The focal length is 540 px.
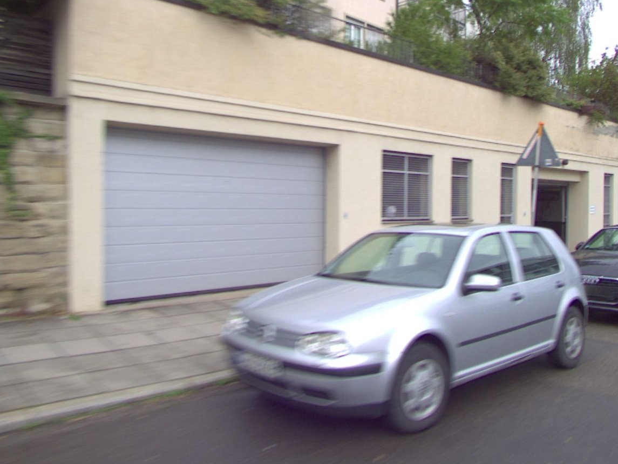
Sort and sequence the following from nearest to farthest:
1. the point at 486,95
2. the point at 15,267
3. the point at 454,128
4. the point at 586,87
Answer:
the point at 15,267 < the point at 454,128 < the point at 486,95 < the point at 586,87

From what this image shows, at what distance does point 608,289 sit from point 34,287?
7602mm

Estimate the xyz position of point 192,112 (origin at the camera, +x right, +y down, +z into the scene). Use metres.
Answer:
(-1.70, -1.68, 7.74)

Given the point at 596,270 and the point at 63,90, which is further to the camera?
the point at 596,270

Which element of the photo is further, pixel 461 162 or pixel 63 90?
pixel 461 162

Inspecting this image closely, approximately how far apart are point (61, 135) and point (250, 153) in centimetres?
313

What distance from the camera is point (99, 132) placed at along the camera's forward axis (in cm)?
688

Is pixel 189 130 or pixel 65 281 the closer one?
pixel 65 281

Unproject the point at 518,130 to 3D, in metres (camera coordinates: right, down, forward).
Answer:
(5.42, -2.54, 13.95)

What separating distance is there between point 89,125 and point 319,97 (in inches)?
162

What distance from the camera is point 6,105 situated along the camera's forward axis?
6126 millimetres

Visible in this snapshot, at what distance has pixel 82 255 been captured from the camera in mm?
6844

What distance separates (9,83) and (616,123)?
60.0ft

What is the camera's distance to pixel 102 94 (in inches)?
271

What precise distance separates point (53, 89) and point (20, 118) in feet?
2.78

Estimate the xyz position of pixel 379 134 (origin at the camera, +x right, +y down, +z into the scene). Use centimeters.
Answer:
(137, -183, 1039)

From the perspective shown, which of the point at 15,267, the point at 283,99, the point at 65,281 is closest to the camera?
the point at 15,267

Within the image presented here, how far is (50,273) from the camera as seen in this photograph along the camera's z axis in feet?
21.6

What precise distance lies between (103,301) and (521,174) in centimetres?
1116

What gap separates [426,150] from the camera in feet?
37.5

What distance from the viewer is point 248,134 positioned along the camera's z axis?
8421 mm

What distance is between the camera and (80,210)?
679 centimetres

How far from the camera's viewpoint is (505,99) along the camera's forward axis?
13.5 m
